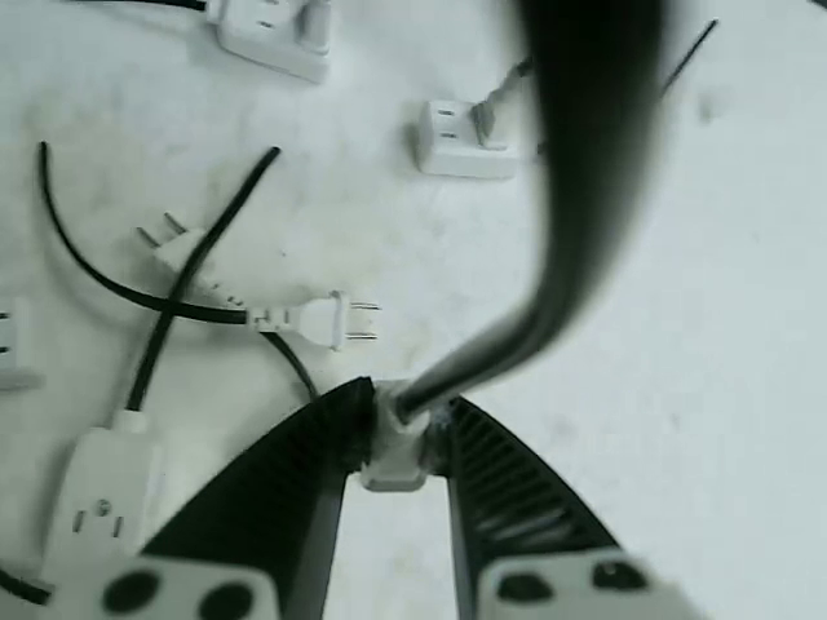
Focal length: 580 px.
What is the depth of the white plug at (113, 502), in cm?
17.5
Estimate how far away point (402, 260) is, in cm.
25.0
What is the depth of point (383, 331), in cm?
23.9
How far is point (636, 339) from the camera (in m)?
0.262
